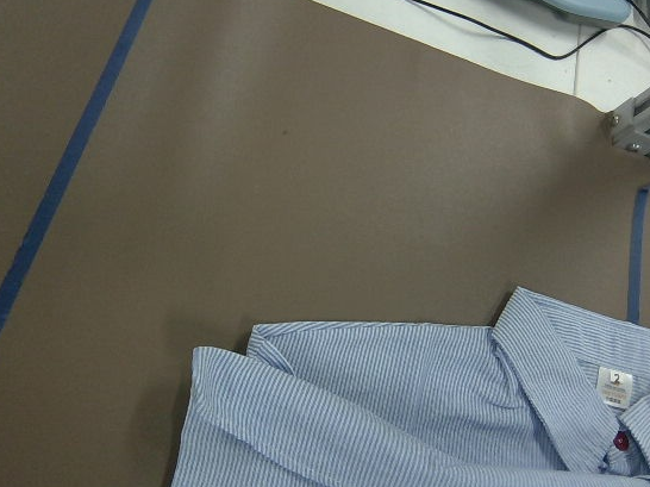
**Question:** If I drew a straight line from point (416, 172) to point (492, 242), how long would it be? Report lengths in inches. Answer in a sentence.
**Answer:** The segment joining point (416, 172) and point (492, 242) has a length of 2.9 inches.

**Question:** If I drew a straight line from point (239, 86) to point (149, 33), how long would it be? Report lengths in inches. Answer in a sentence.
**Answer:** The segment joining point (239, 86) and point (149, 33) has a length of 2.8 inches.

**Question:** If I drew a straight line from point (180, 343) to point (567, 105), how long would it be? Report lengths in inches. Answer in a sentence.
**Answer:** The segment joining point (180, 343) and point (567, 105) has a length of 13.7 inches.

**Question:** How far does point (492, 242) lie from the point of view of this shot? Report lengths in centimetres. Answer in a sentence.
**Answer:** Point (492, 242) lies at roughly 39.2 centimetres from the camera.

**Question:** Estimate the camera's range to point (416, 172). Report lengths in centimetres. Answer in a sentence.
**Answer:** In camera coordinates, point (416, 172) has a depth of 39.5 centimetres.

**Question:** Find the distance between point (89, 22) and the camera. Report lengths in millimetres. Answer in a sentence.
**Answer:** The camera is separated from point (89, 22) by 369 millimetres.

